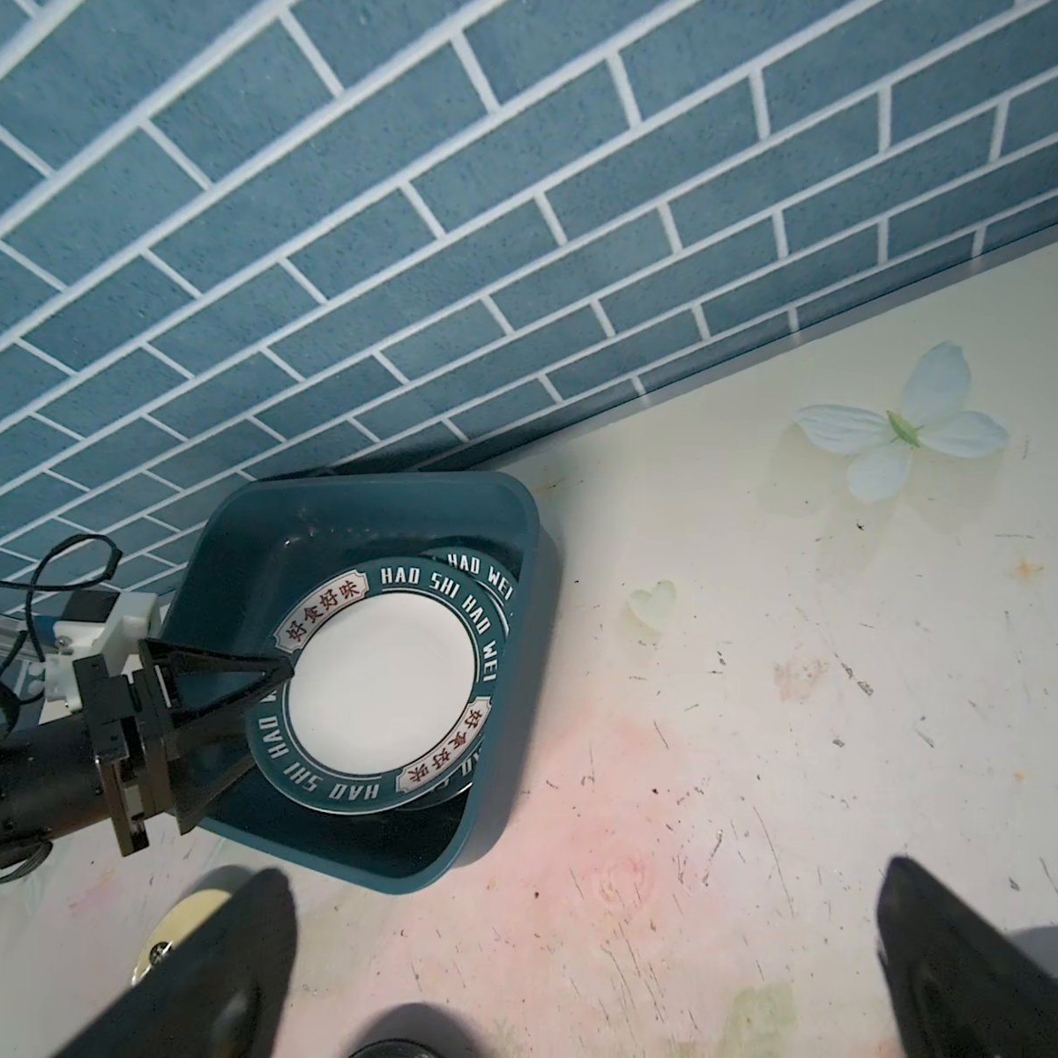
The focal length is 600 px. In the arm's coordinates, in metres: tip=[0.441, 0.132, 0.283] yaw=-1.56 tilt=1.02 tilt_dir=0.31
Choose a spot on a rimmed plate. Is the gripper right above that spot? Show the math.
Rimmed plate: at (359, 736)
Spot straight below the gripper: (795, 887)
Error right in the picture ≈ -0.263 m
Error up in the picture ≈ 0.083 m
Picture right, in the arm's axes = (cos(yaw), sin(yaw)) = (cos(-1.56), sin(-1.56)) = (0.011, -1.000)
Picture up, in the arm's axes = (-sin(yaw), cos(yaw)) = (1.000, 0.011)
Move = error right × picture right + error up × picture up = -0.263 × (0.011, -1.000) + 0.083 × (1.000, 0.011) = (0.080, 0.264) m
Target = tip + move = (0.441, 0.132) + (0.080, 0.264) = (0.521, 0.396) m
Distance to move = √(0.080² + 0.264²) = 0.276 m
Lined up (within 0.02 m)? 0.276 ≥ 0.02, so no
